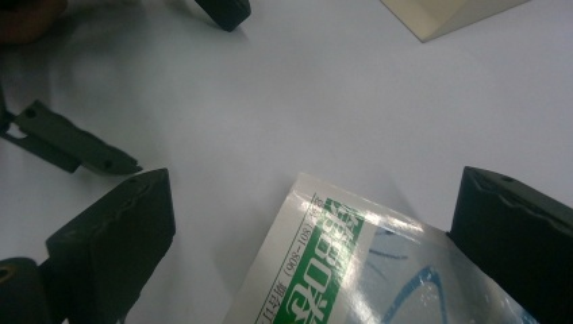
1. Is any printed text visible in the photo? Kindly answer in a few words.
Yes, printed text is visible.
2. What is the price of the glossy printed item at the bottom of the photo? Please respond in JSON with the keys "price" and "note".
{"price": null, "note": "The price cannot be determined from the photo."}
3. I need the actual distance from the spot at column 516, row 62 to the flat magazine at column 345, row 269, not the on-screen one. Reply in plain English.
Straight-line distance, the spot at column 516, row 62 to the flat magazine at column 345, row 269: 5.5 inches.
4. Estimate the distance between the camera and the flat magazine at column 345, row 269. Use a full sentence.
Looking through the camera, the flat magazine at column 345, row 269 is about 3.6 inches away.
5. Compare the spot at column 279, row 195 with the spot at column 93, row 65: which one is closer to the camera? Use a full sentence.
The spot at column 279, row 195 and the spot at column 93, row 65 differ in depth, and the closer of them is the spot at column 279, row 195.
6. Let me know the depth of the spot at column 529, row 149. Use a full sentence.
The spot at column 529, row 149 has a depth from the camera of 4.9 inches.
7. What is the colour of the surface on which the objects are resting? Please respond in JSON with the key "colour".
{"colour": "white"}
